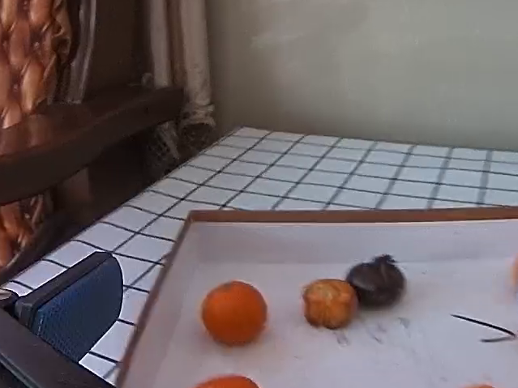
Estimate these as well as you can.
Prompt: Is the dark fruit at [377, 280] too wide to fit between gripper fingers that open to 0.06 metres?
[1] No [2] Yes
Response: [1]

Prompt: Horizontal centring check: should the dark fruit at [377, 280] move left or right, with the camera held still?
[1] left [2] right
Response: [1]

